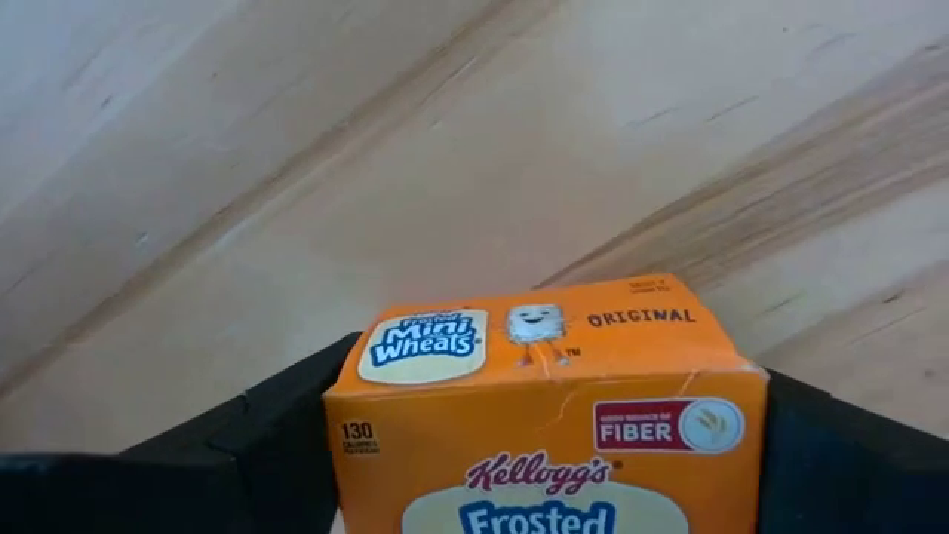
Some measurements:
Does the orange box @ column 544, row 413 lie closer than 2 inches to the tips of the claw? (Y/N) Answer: Y
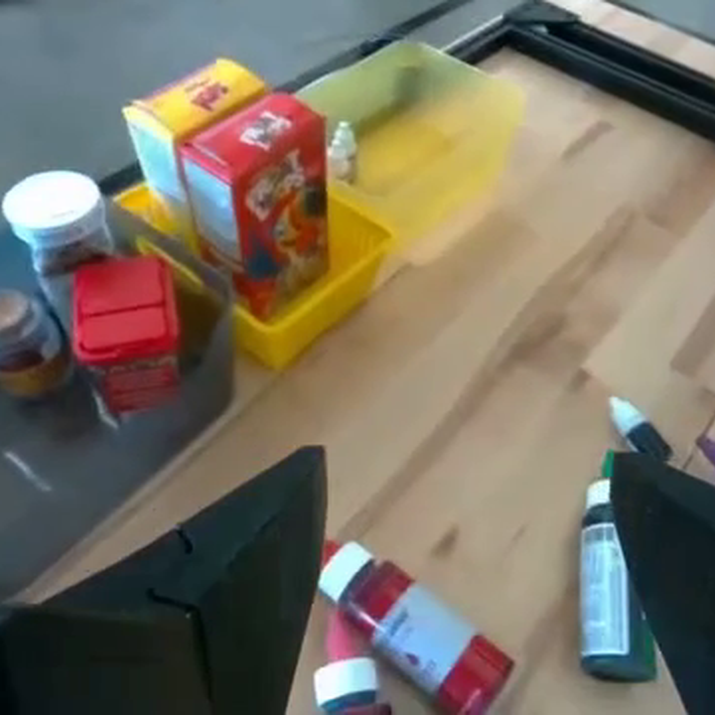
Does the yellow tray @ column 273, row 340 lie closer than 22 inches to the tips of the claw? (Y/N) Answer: Y
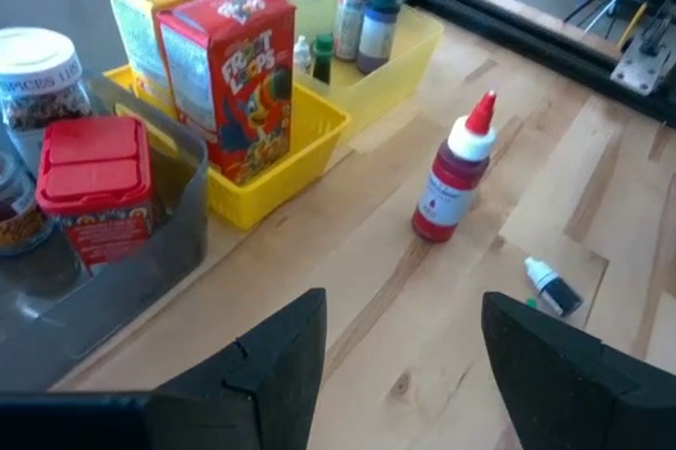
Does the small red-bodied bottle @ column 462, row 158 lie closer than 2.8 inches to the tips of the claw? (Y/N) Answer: N
